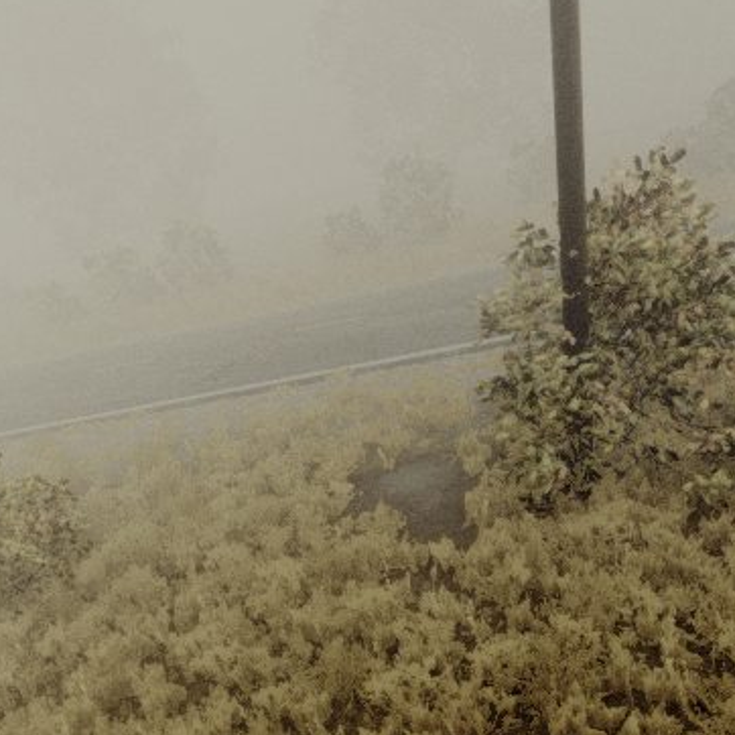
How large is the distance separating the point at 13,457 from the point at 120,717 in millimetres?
9113

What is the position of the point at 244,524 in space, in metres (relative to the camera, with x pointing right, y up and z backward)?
(-1.77, -2.28, -8.95)

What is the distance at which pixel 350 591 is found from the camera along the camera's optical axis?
22.2 feet

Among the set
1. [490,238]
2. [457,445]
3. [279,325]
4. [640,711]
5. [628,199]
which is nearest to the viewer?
[640,711]

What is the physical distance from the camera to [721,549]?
6.71m

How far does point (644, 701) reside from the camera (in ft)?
17.6

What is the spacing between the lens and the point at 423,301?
18011 mm

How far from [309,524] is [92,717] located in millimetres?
3536

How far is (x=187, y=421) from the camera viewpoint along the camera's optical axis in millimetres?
13452

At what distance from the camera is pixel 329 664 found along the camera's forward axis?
566cm

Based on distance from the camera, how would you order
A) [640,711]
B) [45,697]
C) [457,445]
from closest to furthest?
[640,711]
[45,697]
[457,445]

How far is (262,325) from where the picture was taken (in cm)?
1915

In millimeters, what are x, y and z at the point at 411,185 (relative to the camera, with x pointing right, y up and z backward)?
(1644, 7129, -28003)

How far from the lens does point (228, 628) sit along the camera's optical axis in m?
6.35

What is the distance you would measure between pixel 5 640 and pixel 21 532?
48.9 inches

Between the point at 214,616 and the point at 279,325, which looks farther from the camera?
the point at 279,325

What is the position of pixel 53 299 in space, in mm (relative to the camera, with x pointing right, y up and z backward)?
(-13103, 2711, -26732)

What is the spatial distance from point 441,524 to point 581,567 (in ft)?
6.88

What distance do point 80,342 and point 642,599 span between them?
22.1 meters

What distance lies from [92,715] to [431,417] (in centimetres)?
671

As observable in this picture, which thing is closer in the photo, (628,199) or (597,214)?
(628,199)

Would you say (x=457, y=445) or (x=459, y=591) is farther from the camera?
(x=457, y=445)
